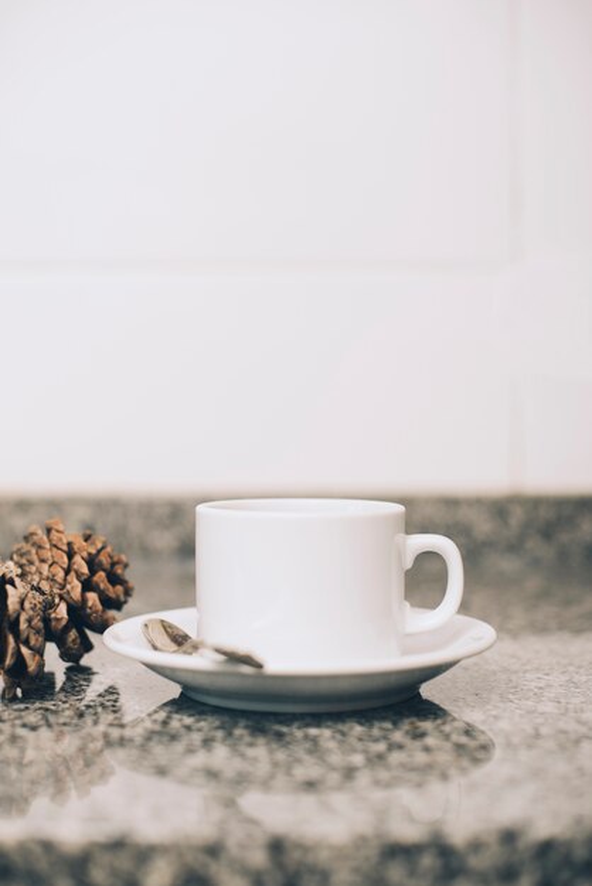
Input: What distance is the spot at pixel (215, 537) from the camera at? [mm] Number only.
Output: 507
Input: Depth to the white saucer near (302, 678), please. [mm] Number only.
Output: 467
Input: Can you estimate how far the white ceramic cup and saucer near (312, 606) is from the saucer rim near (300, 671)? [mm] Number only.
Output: 39
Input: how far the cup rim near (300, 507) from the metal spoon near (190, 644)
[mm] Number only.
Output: 93
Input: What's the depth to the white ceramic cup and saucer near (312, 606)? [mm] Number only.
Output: 494
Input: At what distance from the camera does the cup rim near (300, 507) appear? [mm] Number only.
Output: 564
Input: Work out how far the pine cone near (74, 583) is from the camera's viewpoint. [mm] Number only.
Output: 559
